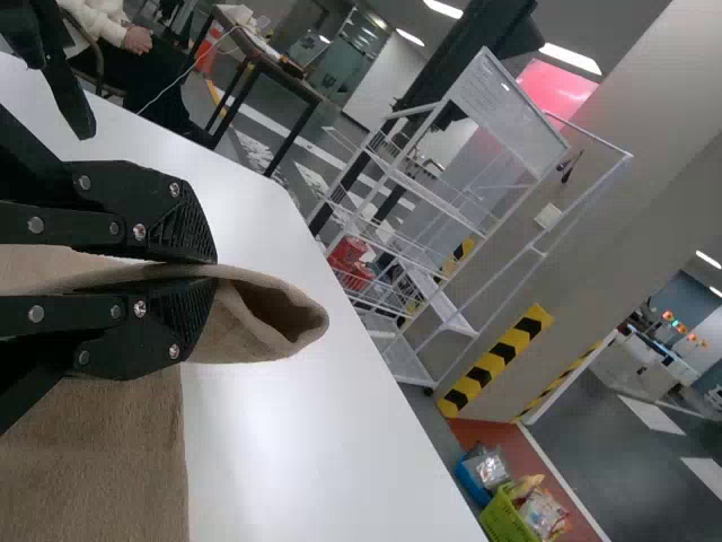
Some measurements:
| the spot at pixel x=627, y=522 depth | 2.89 metres |
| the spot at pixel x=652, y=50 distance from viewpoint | 2.17 metres |
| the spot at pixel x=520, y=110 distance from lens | 1.69 metres |
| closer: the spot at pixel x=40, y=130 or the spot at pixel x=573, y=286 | the spot at pixel x=40, y=130 |
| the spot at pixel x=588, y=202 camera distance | 2.11 metres |
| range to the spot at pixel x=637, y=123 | 2.13 metres |
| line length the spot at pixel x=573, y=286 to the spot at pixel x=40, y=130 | 2.15 metres |
